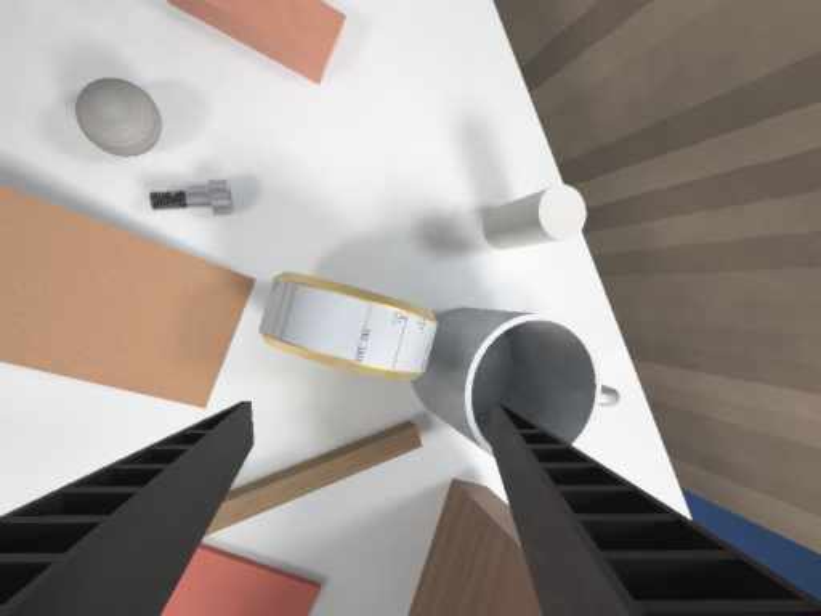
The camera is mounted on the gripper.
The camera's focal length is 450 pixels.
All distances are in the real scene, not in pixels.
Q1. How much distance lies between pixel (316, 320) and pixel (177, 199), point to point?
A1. About 4 in

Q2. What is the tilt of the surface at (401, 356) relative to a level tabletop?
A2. About 26 deg

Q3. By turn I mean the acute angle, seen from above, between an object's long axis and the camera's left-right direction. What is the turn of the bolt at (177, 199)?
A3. About 7 deg

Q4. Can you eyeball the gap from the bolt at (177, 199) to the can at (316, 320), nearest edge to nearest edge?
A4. About 2 in

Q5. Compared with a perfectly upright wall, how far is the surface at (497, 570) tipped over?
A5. About 0 deg

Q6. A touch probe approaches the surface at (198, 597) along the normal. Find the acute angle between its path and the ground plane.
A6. About 90 deg

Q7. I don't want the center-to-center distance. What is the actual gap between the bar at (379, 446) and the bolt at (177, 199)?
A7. About 6 in

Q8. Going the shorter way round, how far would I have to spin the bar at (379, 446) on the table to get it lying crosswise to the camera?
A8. About 16 deg

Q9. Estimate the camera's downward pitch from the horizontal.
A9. About 72 deg

